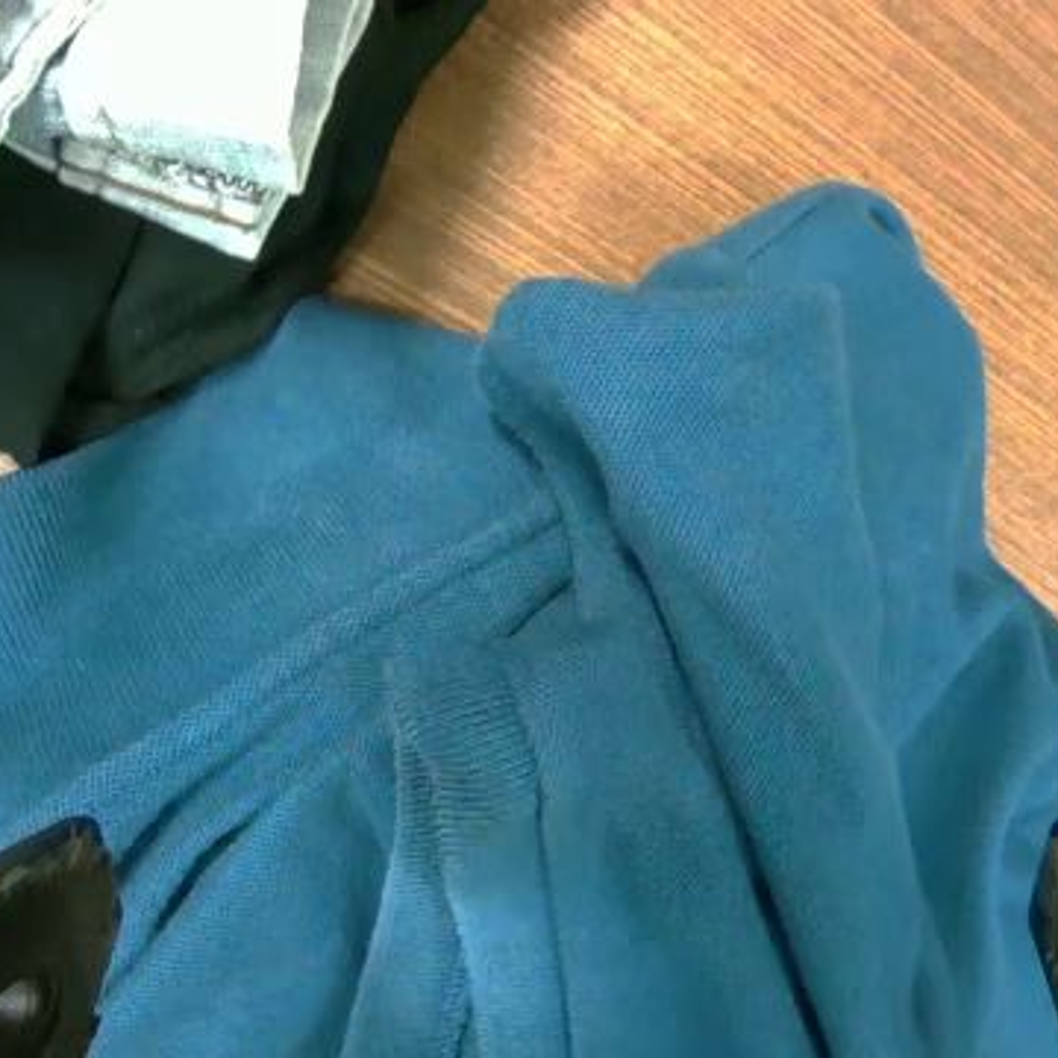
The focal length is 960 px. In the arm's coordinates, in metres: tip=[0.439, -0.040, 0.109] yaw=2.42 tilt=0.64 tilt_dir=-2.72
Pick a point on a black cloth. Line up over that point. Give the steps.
Black cloth: at (42, 312)
Going straight down, the gripper lands at: (457, 781)
Offset right in the image ≈ -0.072 m
Offset up in the image ≈ 0.078 m
Image right, in the arm's axes = (cos(yaw), sin(yaw)) = (cos(2.42), sin(2.42)) = (-0.751, 0.661)
Image up, in the arm's axes = (-sin(yaw), cos(yaw)) = (-0.661, -0.751)
Move = offset right · image right + offset up · image up = -0.072 · (-0.751, 0.661) + 0.078 · (-0.661, -0.751) = (0.003, -0.106) m
Goal = tip + move = (0.439, -0.040) + (0.003, -0.106) = (0.442, -0.146) m
Distance to move = √(0.003² + (-0.106)²) = 0.106 m
Lined up to begin with (within 0.02 m)? 0.106 ≥ 0.02, so no
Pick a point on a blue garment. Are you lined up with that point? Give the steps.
Blue garment: at (518, 656)
Going straight down, the gripper lands at: (457, 781)
Offset right in the image ≈ 0.013 m
Offset up in the image ≈ 0.020 m
Image right, in the arm's axes = (cos(yaw), sin(yaw)) = (cos(2.42), sin(2.42)) = (-0.751, 0.661)
Image up, in the arm's axes = (-sin(yaw), cos(yaw)) = (-0.661, -0.751)
Move = offset right · image right + offset up · image up = 0.013 · (-0.751, 0.661) + 0.020 · (-0.661, -0.751) = (-0.023, -0.006) m
Goal = tip + move = (0.439, -0.040) + (-0.023, -0.006) = (0.416, -0.046) m
Distance to move = √((-0.023)² + (-0.006)²) = 0.024 m
Lined up (within 0.02 m)? 0.024 ≥ 0.02, so no
